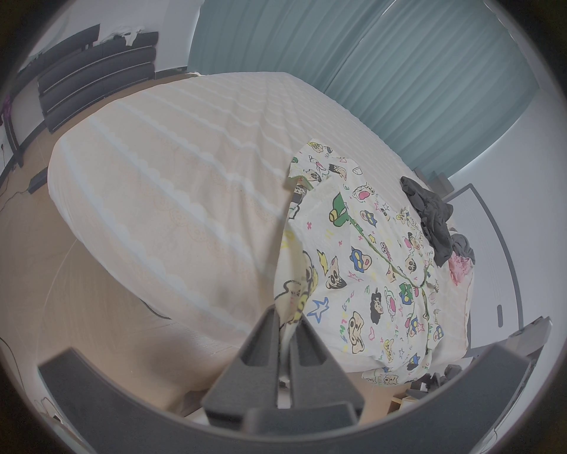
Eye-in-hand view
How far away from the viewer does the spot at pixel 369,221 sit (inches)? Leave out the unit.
12.4
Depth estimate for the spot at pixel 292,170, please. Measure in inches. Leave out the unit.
10.4
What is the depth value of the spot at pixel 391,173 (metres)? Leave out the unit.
0.643
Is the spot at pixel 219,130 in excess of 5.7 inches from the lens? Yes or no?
yes
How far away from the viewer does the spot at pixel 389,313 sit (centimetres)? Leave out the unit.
22.2
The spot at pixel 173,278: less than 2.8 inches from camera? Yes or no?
no
